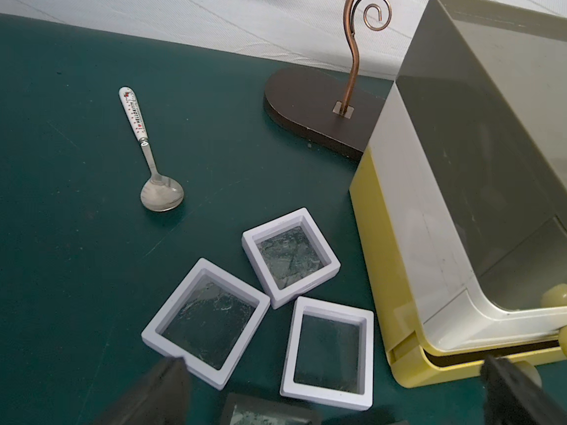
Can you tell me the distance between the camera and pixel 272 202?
14.09 inches

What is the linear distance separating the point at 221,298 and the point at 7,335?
5.56 inches

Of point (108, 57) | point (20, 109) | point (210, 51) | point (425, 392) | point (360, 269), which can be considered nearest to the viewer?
point (425, 392)

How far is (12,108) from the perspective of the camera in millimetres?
383

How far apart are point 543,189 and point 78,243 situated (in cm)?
33.8

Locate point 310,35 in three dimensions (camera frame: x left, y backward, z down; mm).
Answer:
(-44, -490, -251)

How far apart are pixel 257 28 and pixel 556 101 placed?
0.420 meters

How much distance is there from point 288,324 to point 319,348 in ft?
0.106

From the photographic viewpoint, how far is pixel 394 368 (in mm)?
276

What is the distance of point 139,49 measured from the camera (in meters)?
0.467

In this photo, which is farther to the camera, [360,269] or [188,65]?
[188,65]

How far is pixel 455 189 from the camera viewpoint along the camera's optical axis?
0.647 feet

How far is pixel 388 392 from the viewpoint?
0.272 meters

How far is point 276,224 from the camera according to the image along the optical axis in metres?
0.325

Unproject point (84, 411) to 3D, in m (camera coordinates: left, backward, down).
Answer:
(0.126, -0.250, 0.121)

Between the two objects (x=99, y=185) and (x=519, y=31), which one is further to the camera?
(x=99, y=185)

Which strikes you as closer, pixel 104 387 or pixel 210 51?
pixel 104 387

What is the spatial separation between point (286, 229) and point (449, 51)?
0.669 ft

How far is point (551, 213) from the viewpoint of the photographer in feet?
0.435

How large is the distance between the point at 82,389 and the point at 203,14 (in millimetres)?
430

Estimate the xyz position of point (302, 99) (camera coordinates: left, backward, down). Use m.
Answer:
(-0.028, -0.431, -0.139)

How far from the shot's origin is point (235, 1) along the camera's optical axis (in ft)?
1.509

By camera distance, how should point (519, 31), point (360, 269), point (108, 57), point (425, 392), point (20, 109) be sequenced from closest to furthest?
point (519, 31), point (425, 392), point (360, 269), point (20, 109), point (108, 57)
